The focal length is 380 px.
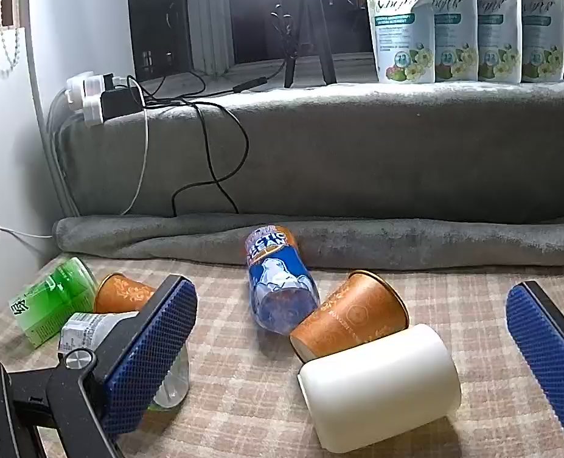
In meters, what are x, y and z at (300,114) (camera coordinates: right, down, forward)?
(0.019, -0.132, 0.422)

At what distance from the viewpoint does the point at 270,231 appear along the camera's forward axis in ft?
1.40

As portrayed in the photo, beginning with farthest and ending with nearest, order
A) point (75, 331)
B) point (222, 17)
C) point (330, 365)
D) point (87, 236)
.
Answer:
point (222, 17), point (87, 236), point (75, 331), point (330, 365)

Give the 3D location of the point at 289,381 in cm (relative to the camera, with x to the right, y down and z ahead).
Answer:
(0.2, 13.4, 31.1)

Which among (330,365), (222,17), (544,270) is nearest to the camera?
(330,365)

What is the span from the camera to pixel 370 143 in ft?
1.35

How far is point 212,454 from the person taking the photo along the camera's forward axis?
0.25 m

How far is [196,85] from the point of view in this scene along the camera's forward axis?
1.02 metres

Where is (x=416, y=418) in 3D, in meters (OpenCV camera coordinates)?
(0.081, 0.128, 0.214)

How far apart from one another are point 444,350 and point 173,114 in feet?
1.40

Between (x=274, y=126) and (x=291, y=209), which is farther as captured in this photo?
(x=291, y=209)

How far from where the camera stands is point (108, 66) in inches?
28.12

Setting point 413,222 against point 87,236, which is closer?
point 413,222

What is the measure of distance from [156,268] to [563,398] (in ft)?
1.65

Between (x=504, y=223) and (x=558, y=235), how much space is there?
80 mm

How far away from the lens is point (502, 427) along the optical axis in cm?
21.4

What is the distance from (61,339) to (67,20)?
619 millimetres

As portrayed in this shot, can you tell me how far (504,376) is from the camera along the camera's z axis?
0.26 metres

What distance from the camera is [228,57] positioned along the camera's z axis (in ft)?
3.89

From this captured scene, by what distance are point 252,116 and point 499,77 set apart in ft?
1.15

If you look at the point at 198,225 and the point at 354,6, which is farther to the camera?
the point at 354,6

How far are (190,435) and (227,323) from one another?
144 millimetres

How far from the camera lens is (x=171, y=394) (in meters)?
0.29
